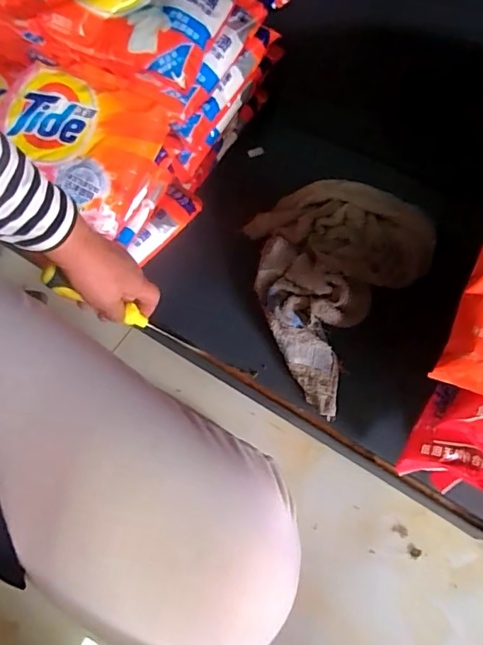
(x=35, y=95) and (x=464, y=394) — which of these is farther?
(x=35, y=95)

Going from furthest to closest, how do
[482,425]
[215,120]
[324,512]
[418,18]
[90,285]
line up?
[324,512], [215,120], [418,18], [90,285], [482,425]

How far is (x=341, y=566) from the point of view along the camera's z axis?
1.993ft

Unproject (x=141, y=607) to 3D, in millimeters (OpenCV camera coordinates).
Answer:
(-53, 152, 259)

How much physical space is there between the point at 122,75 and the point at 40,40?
0.123 m

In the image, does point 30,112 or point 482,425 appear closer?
point 482,425

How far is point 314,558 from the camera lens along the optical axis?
0.613 m

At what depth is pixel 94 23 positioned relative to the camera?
51.1cm

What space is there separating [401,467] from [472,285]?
195mm

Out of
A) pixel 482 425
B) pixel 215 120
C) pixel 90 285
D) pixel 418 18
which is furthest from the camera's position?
pixel 215 120

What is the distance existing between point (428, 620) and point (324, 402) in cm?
31.2

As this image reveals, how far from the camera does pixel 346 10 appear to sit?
0.527 m

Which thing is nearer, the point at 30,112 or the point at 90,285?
the point at 90,285

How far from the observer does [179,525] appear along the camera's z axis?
0.863 ft

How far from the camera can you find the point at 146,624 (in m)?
0.259

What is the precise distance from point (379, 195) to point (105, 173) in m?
0.307

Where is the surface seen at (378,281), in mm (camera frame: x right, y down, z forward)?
(164, -49, 580)

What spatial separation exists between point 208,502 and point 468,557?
18.71 inches

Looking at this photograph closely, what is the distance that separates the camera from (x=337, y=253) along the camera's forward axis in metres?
0.548

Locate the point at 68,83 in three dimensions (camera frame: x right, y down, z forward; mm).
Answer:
(-183, -253, 514)

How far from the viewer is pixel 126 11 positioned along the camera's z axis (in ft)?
1.643

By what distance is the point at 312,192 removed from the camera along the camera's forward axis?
0.586 metres

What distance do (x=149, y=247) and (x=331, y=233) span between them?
0.221 m
